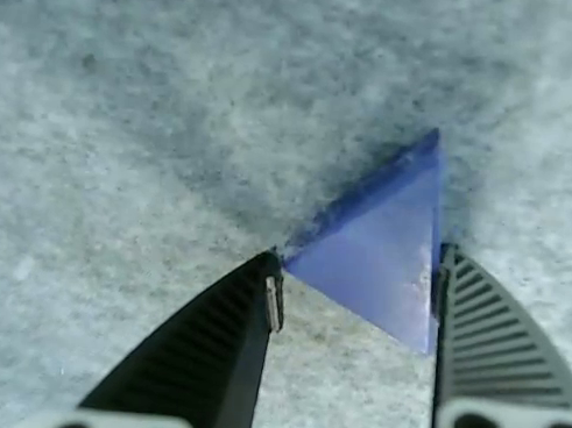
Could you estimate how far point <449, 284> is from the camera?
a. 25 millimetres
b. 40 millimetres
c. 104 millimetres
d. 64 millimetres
c. 104 millimetres
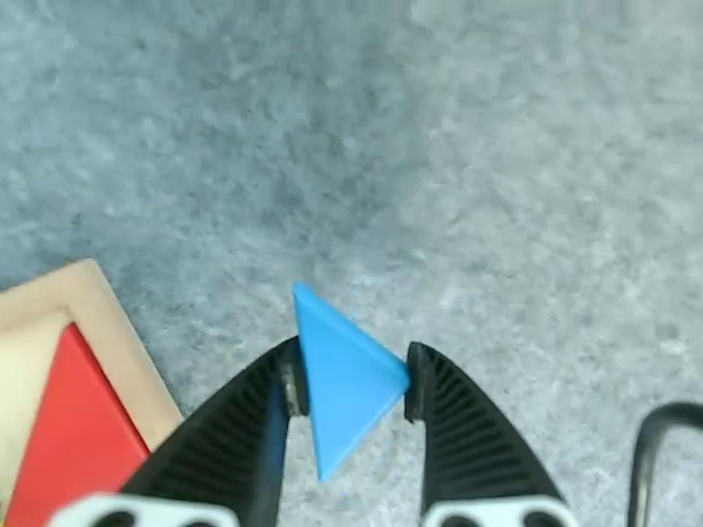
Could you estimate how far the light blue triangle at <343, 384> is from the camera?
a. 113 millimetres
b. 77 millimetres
a. 113 millimetres
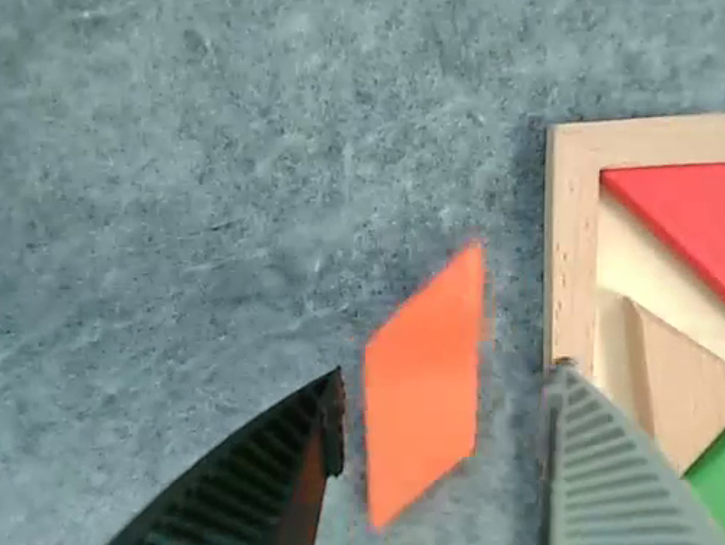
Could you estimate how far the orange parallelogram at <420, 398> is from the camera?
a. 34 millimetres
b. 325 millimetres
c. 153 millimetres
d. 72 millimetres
c. 153 millimetres
